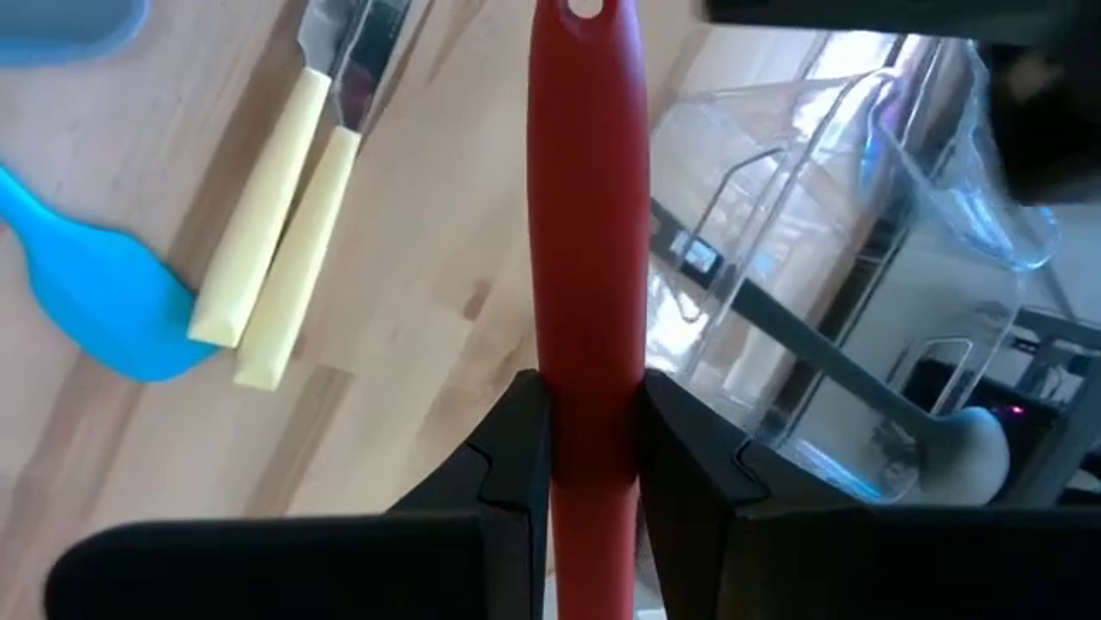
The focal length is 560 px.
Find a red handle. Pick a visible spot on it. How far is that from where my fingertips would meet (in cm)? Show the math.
Where the fingertips would meet: pixel (603, 401), depth: about 10.9 cm
Red handle: pixel (587, 86), depth: about 9.0 cm
Ahead = object depth - fingertip depth = 9.0 - 10.9 = -1.9 cm
Right of the fingertips: about -0.4 cm
Down from the fingertips: about -5.4 cm
Distance = sqrt(ahead^2 + right^2 + down^2) = sqrt((-1.9)^2 + (-0.4)^2 + (-5.4)^2) = 5.7 cm
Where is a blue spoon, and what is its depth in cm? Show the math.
Pixel: (112, 295)
Edge pixels: (51, 316), (130, 236)
Size in the image = sqrt((130 - 51)^2 + (316 - 236)^2) = 112 px
Actual size: about 3.7 cm
Depth = focal length * actual size / size in the image = 560 * 3.7 / 112 = 18.5 cm
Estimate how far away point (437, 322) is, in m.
0.272
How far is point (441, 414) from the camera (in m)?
0.290
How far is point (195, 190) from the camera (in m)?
0.204
